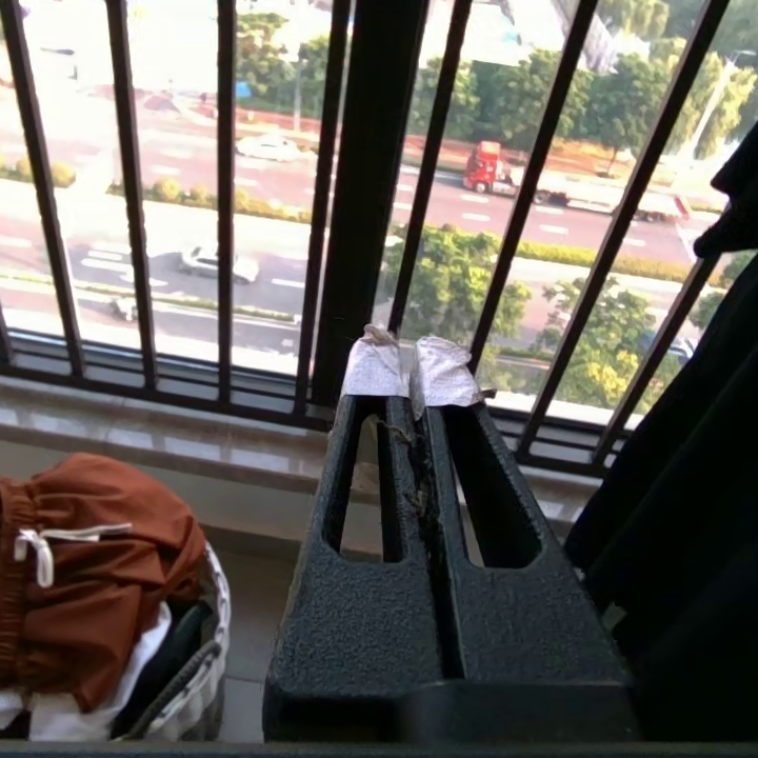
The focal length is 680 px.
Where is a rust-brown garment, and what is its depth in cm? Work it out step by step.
Position in the image: (38, 638)
Edges: (56, 693), (105, 457)
Size in pixels = sqrt((105 - 56)^2 + (693 - 457)^2) = 241 px
Physical size: about 29.1 cm
Depth = focal length * physical size / size in pixels = 680 * 29.1 / 241 = 82.1 cm
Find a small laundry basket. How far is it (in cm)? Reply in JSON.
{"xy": [183, 714], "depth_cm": 80.3}
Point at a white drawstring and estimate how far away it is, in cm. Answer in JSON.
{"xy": [34, 538], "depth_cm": 79.2}
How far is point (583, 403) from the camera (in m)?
1.179
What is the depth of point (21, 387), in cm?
124.1
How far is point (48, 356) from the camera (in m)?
1.219
